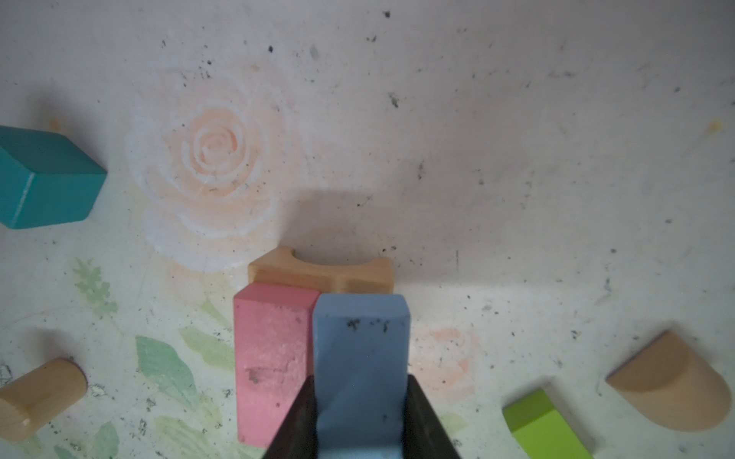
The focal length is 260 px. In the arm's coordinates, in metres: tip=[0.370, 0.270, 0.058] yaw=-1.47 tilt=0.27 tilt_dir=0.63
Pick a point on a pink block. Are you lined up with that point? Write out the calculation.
Pink block: pixel (273, 350)
Spot straight below the gripper: (357, 390)
Offset right in the image ~ -0.030 m
Offset up in the image ~ 0.015 m
Image right, in the arm's axes = (cos(yaw), sin(yaw)) = (cos(-1.47), sin(-1.47)) = (0.101, -0.995)
Image up, in the arm's axes = (-sin(yaw), cos(yaw)) = (0.995, 0.101)
Move = offset right * image right + offset up * image up = -0.030 * (0.101, -0.995) + 0.015 * (0.995, 0.101) = (0.012, 0.031) m
Target = tip + move = (0.370, 0.270) + (0.012, 0.031) = (0.382, 0.301) m
Distance to move = sqrt(0.012**2 + 0.031**2) = 0.033 m
Lined up (within 0.02 m)? 0.033 >= 0.02, so no
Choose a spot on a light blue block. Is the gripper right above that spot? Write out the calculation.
Light blue block: pixel (360, 338)
Spot straight below the gripper: (357, 390)
Offset right in the image ~ 0.003 m
Offset up in the image ~ 0.029 m
Image right, in the arm's axes = (cos(yaw), sin(yaw)) = (cos(-1.47), sin(-1.47)) = (0.101, -0.995)
Image up, in the arm's axes = (-sin(yaw), cos(yaw)) = (0.995, 0.101)
Move = offset right * image right + offset up * image up = 0.003 * (0.101, -0.995) + 0.029 * (0.995, 0.101) = (0.029, 0.000) m
Target = tip + move = (0.370, 0.270) + (0.029, 0.000) = (0.399, 0.270) m
Distance to move = sqrt(0.029**2 + 0.000**2) = 0.029 m
Lined up (within 0.02 m)? 0.029 >= 0.02, so no
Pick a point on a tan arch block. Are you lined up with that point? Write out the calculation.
Tan arch block: pixel (318, 274)
Spot straight below the gripper: (357, 390)
Offset right in the image ~ -0.016 m
Offset up in the image ~ 0.037 m
Image right, in the arm's axes = (cos(yaw), sin(yaw)) = (cos(-1.47), sin(-1.47)) = (0.101, -0.995)
Image up, in the arm's axes = (-sin(yaw), cos(yaw)) = (0.995, 0.101)
Move = offset right * image right + offset up * image up = -0.016 * (0.101, -0.995) + 0.037 * (0.995, 0.101) = (0.035, 0.020) m
Target = tip + move = (0.370, 0.270) + (0.035, 0.020) = (0.405, 0.290) m
Distance to move = sqrt(0.035**2 + 0.020**2) = 0.040 m
Lined up (within 0.02 m)? 0.040 >= 0.02, so no
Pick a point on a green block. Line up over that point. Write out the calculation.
Green block: pixel (545, 426)
Spot straight below the gripper: (357, 390)
Offset right in the image ~ 0.088 m
Offset up in the image ~ -0.038 m
Image right, in the arm's axes = (cos(yaw), sin(yaw)) = (cos(-1.47), sin(-1.47)) = (0.101, -0.995)
Image up, in the arm's axes = (-sin(yaw), cos(yaw)) = (0.995, 0.101)
Move = offset right * image right + offset up * image up = 0.088 * (0.101, -0.995) + (-0.038) * (0.995, 0.101) = (-0.029, -0.091) m
Target = tip + move = (0.370, 0.270) + (-0.029, -0.091) = (0.341, 0.179) m
Distance to move = sqrt((-0.029)**2 + (-0.091)**2) = 0.096 m
Lined up already (within 0.02 m)? 0.096 >= 0.02, so no
